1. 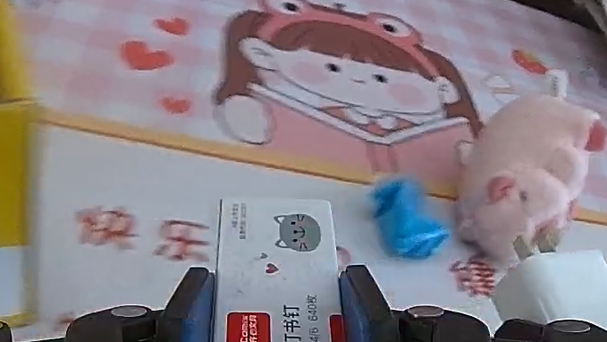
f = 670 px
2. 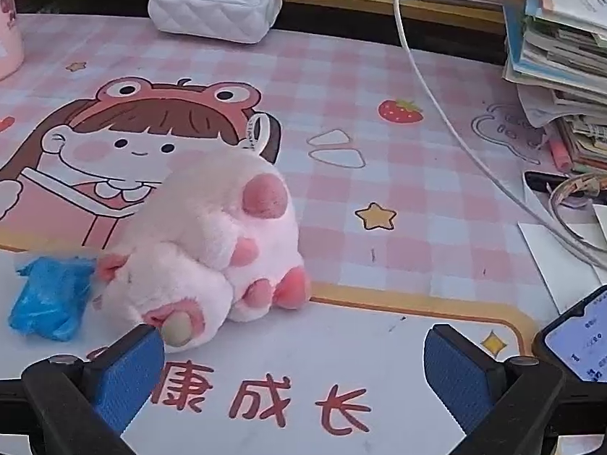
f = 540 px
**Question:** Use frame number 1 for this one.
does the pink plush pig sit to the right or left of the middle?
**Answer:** Right

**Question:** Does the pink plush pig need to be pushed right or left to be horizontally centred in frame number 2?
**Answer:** Right

